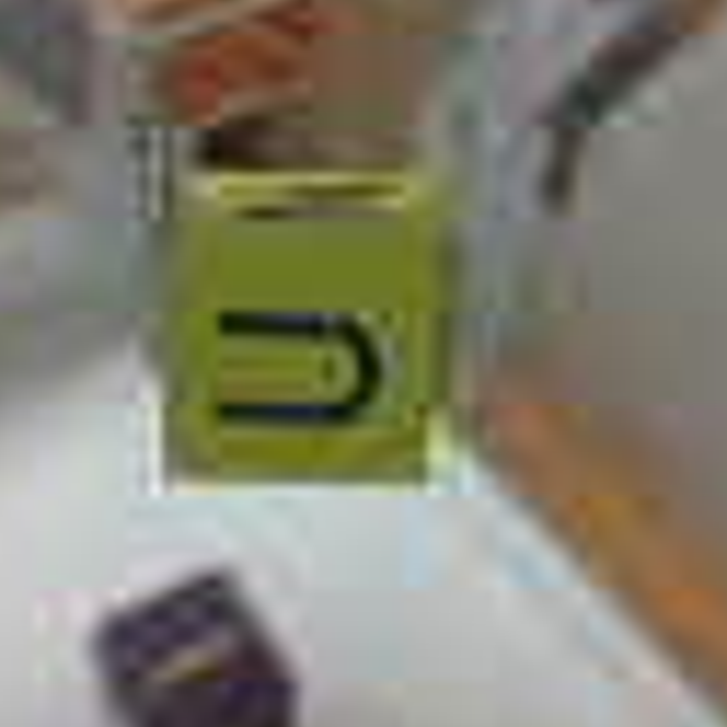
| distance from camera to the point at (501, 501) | 33 centimeters |
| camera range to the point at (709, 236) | 40 centimeters |
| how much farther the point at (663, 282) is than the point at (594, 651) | 13 centimeters |
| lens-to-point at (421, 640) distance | 30 centimeters |
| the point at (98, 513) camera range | 31 centimeters |
